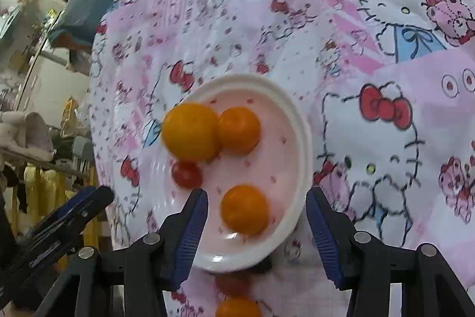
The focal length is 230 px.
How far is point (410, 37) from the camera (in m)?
0.16
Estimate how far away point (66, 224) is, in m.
0.12
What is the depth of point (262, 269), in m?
0.19
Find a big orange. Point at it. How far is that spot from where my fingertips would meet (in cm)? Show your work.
Where the fingertips would meet: pixel (258, 199), depth ≈ 12.9 cm
Big orange: pixel (189, 129), depth ≈ 22.2 cm
Ahead = object depth - fingertip depth = 22.2 - 12.9 = 9.3 cm
Right of the fingertips ≈ -6.7 cm
Down from the fingertips ≈ -4.2 cm
Total distance = sqrt(ahead^2 + right^2 + down^2) = sqrt(9.3^2 + (-6.7)^2 + (-4.2)^2) = 12.2 cm
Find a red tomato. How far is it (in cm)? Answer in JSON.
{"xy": [186, 175], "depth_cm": 24.0}
